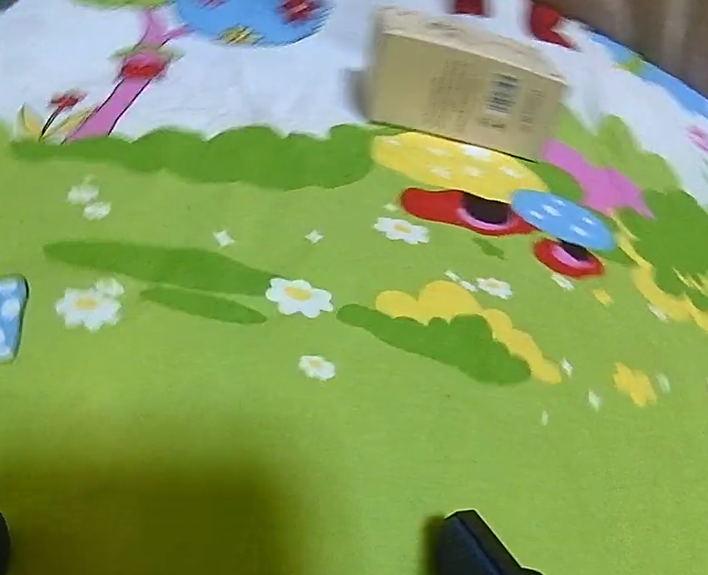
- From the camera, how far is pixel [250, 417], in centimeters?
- The camera is 12.5 cm from pixel [250, 417].
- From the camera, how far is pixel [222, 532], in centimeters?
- The camera is 10.3 cm from pixel [222, 532].
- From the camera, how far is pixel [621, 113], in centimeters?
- The camera is 30.2 cm from pixel [621, 113].
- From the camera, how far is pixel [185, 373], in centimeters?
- The camera is 12.9 cm from pixel [185, 373].
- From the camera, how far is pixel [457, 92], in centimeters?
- The camera is 23.3 cm from pixel [457, 92].
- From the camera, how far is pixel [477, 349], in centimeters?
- The camera is 15.8 cm from pixel [477, 349].
